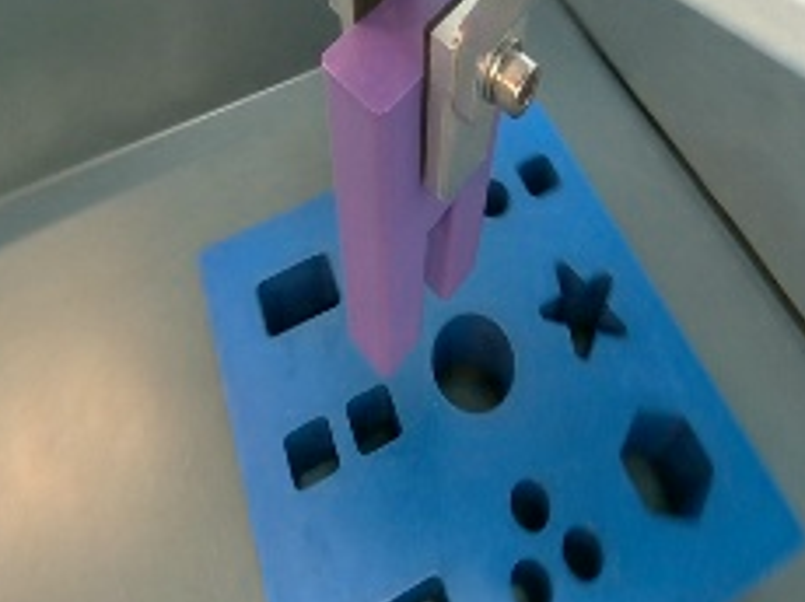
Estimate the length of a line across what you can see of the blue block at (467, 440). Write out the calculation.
Physical size ≈ 22.7 cm
Edge pixels: (253, 528), (691, 350)
Size in the image = √((691 − 253)² + (528 − 350)²) = 473 px
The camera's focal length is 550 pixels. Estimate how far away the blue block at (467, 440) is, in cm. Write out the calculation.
Depth = focal length × physical size ÷ size in the image = 550 × 22.7 ÷ 473 = 26.4 cm
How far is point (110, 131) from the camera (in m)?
0.409
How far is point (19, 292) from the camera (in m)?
0.363
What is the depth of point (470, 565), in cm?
23.9
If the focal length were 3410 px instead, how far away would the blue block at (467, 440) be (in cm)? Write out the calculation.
Depth = focal length × physical size ÷ size in the image = 3410 × 22.7 ÷ 473 = 163.7 cm
